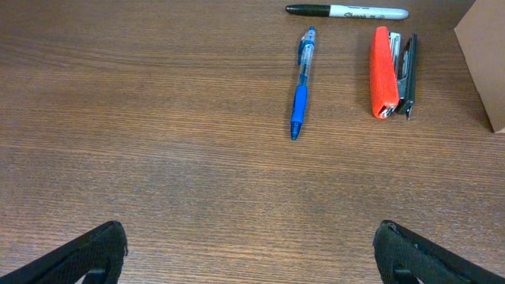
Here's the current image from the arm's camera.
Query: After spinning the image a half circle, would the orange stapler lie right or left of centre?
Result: left
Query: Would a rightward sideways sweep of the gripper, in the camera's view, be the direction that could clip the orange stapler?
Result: yes
